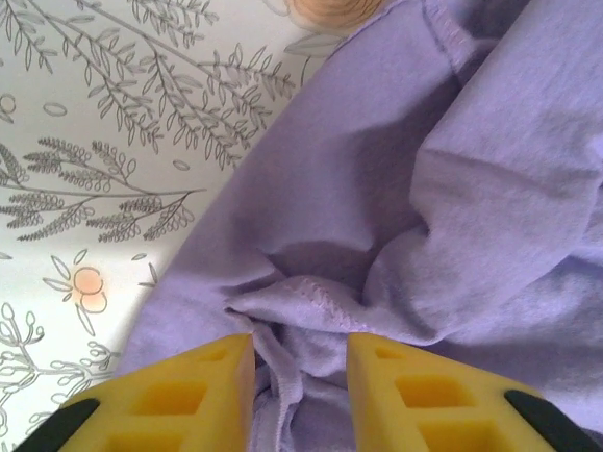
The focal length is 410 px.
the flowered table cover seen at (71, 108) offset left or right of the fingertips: Left by 79 millimeters
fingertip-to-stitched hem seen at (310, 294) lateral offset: Right by 4 millimeters
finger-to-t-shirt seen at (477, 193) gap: 65 millimeters
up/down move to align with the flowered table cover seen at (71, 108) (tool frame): Up by 40 millimeters
